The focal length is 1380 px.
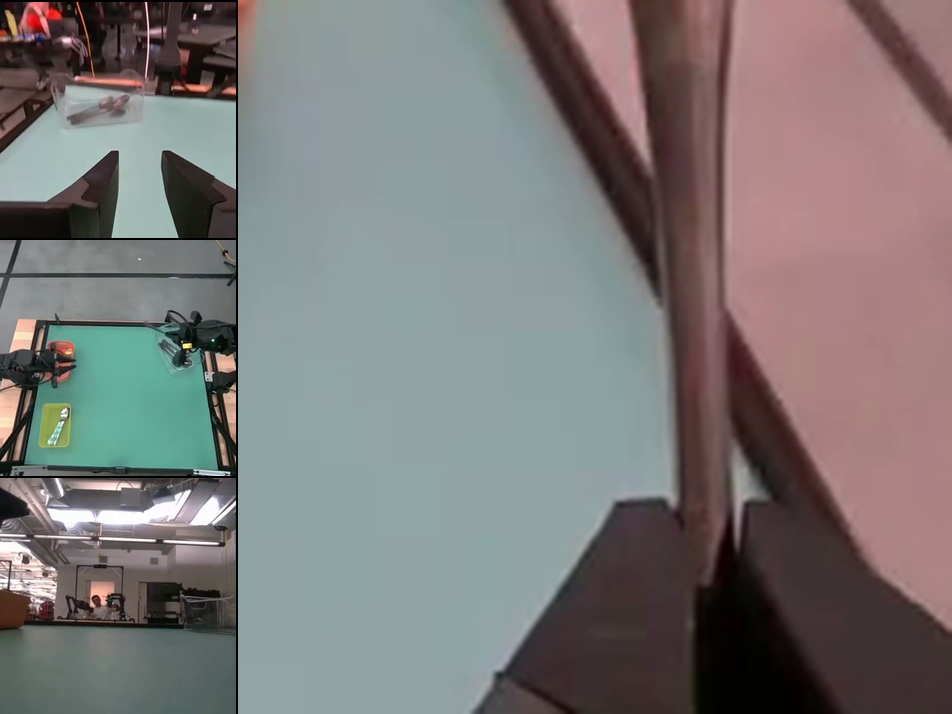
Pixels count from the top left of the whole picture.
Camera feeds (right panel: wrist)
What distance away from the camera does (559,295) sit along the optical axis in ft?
2.05

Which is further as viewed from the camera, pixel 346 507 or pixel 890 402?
pixel 890 402

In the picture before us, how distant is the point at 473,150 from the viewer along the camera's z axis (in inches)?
26.03

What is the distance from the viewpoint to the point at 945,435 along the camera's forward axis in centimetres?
176.5

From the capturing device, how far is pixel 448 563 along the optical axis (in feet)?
1.74

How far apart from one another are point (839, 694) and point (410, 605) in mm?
457

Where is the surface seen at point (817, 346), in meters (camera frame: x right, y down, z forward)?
(0.289, -0.014, 1.790)

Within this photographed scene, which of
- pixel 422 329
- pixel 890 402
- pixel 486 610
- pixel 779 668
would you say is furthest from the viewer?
pixel 890 402

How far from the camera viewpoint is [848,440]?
1.71 meters

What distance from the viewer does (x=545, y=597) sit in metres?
0.54

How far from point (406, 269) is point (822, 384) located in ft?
3.96

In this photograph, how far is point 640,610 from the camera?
0.08 meters

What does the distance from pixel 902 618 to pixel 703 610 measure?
12mm

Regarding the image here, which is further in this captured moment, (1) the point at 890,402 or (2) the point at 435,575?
(1) the point at 890,402

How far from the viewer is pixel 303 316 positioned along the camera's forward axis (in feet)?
1.89

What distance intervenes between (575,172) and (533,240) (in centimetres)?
5.3

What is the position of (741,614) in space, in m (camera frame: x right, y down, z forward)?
(0.009, 0.016, 0.086)
